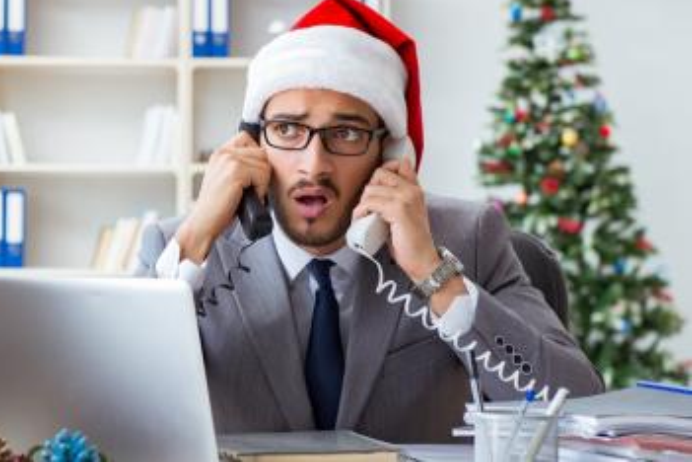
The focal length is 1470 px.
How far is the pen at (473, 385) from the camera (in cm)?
196.2
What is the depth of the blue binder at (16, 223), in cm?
528.1
